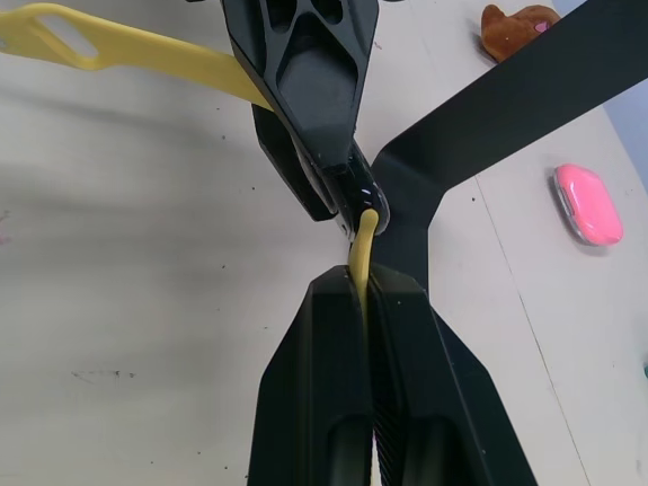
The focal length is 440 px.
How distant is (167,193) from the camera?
17.3 cm

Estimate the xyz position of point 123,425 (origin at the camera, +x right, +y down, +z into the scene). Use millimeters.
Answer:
(-62, 56, 135)

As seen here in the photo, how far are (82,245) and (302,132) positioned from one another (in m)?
0.102

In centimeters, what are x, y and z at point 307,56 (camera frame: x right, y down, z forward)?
(-0.3, -3.6, 8.5)

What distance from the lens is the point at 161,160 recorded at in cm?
17.6

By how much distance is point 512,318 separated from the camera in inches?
11.20

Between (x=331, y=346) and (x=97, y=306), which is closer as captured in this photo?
(x=331, y=346)

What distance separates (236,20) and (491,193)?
286mm

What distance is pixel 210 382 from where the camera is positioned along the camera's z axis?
155 mm

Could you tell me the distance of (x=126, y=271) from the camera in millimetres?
152

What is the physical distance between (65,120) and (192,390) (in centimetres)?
10.8

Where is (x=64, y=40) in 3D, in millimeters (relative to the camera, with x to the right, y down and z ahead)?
(-55, -43, 90)

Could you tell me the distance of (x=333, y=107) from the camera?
0.283 ft

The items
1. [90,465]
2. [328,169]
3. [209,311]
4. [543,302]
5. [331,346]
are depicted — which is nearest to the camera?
[331,346]

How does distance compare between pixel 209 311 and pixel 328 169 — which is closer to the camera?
pixel 328 169

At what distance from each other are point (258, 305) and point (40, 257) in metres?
0.079

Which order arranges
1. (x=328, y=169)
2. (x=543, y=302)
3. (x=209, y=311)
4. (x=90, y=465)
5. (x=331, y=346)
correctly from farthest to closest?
(x=543, y=302), (x=209, y=311), (x=90, y=465), (x=328, y=169), (x=331, y=346)

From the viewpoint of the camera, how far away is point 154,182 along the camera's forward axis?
0.171 meters

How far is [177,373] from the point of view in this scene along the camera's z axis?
0.150 metres

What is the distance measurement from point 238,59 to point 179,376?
0.110m

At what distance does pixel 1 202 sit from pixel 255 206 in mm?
93

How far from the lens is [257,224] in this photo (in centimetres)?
19.3

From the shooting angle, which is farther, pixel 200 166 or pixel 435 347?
pixel 200 166
